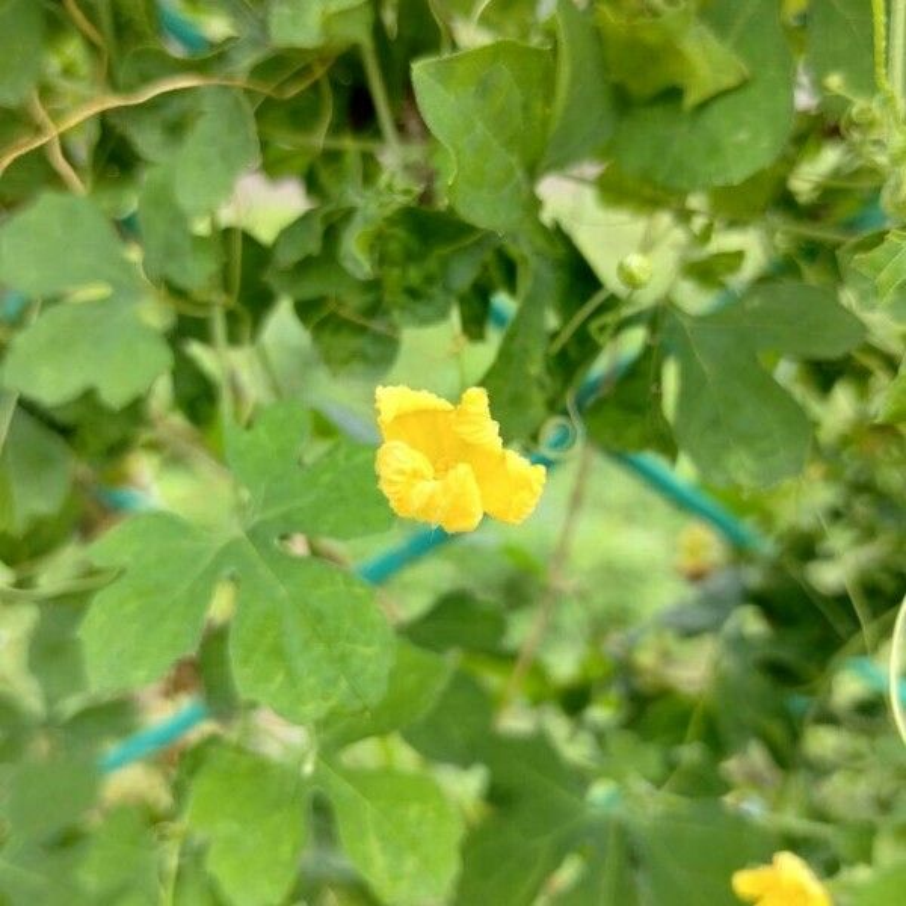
(1) What does the yellow petal at x=428, y=489 measure lengthwise? Round it.
Solution: 2 centimetres
(2) Jaw opening for the yellow flower at x=450, y=461? Round it.
Solution: 3 centimetres
(3) what is distance of the teal plastic coated wire at x=154, y=737 to the camera
Round it.
Solution: 53 centimetres
(4) For the log: distance between the teal plastic coated wire at x=154, y=737 and the green leaf at x=272, y=619? Round it.
Solution: 18 centimetres
